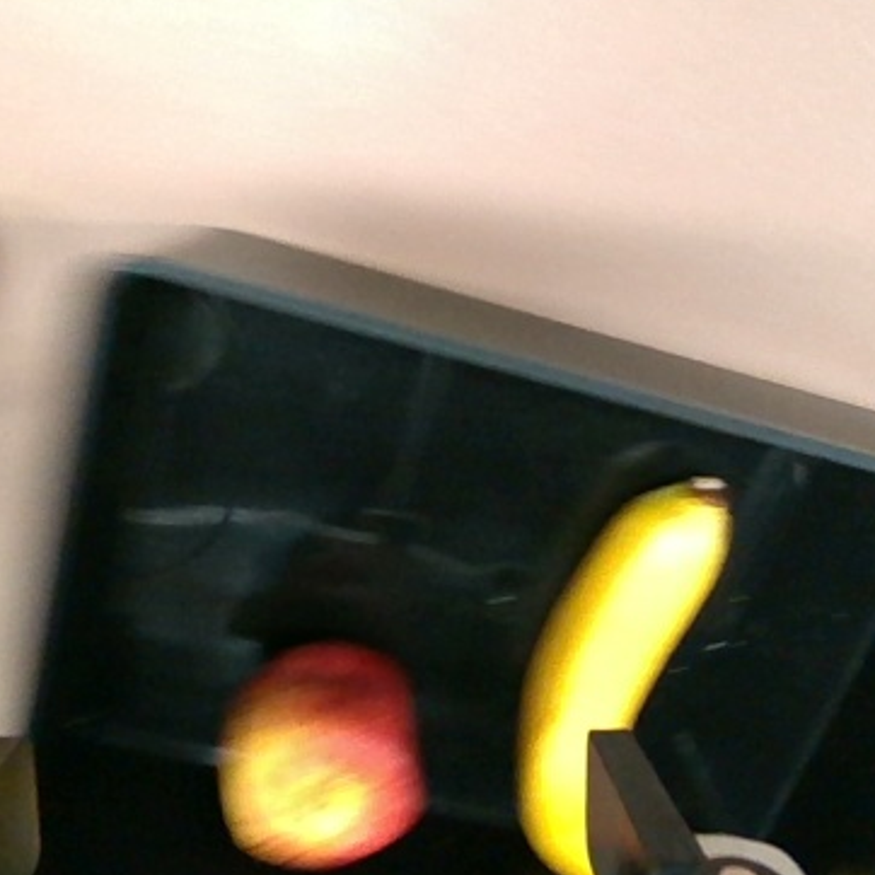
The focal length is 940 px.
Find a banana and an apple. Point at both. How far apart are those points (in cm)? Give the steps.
Banana: pixel (644, 581), depth ≈ 32.9 cm
Apple: pixel (322, 786), depth ≈ 33.0 cm
Gap across the image ≈ 13.5 cm
Depth gap = 33.0 - 32.9 = 0.1 cm
Distance = √(gap across the image² + depth gap²) = √(13.5² + 0.1²) = 13.5 cm
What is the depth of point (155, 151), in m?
0.312
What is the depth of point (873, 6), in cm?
29.5
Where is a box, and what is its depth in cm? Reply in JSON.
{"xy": [332, 450], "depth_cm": 35.0}
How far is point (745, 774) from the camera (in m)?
0.402
